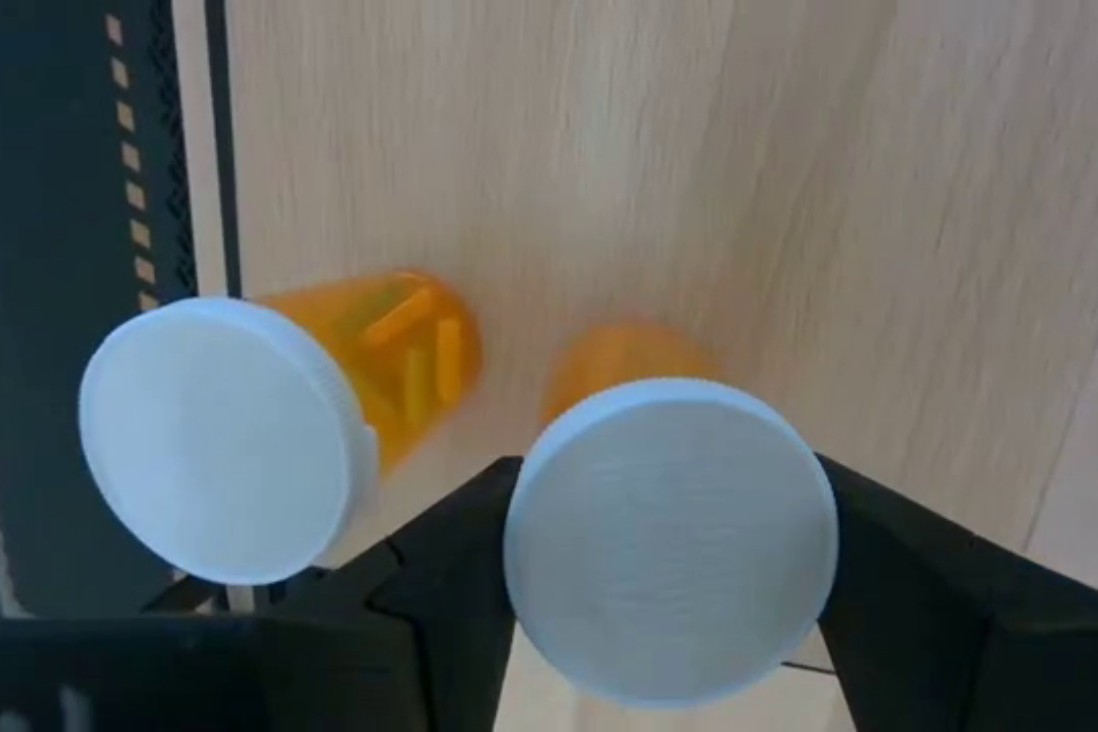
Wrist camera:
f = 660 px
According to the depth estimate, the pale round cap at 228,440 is 3.6 in from the camera.
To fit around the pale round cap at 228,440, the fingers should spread 1.6 in.
